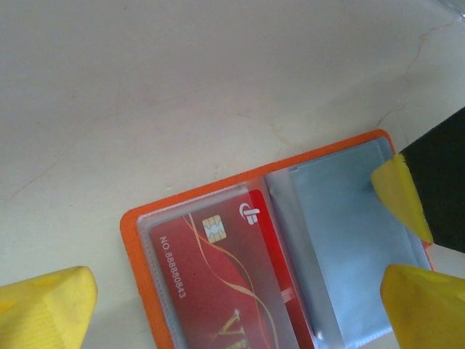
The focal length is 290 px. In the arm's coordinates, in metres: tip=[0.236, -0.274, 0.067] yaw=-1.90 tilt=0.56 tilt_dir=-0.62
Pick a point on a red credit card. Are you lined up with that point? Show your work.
Red credit card: at (212, 252)
Going straight down, the gripper lands at: (224, 259)
Gap right in the picture: about -0.005 m
Gap up in the picture: about 0.003 m
Picture right, in the arm's axes = (cos(yaw), sin(yaw)) = (cos(-1.90), sin(-1.90)) = (-0.323, -0.946)
Picture up, in the arm's axes = (-sin(yaw), cos(yaw)) = (0.946, -0.323)
Move = gap right * picture right + gap up * picture up = -0.005 * (-0.323, -0.946) + 0.003 * (0.946, -0.323) = (0.004, 0.004) m
New position = tip + move = (0.236, -0.274) + (0.004, 0.004) = (0.240, -0.270) m
Length of the move = sqrt(0.004^2 + 0.004^2) = 0.006 m
Lined up (within 0.02 m)? 0.006 < 0.02, so yes
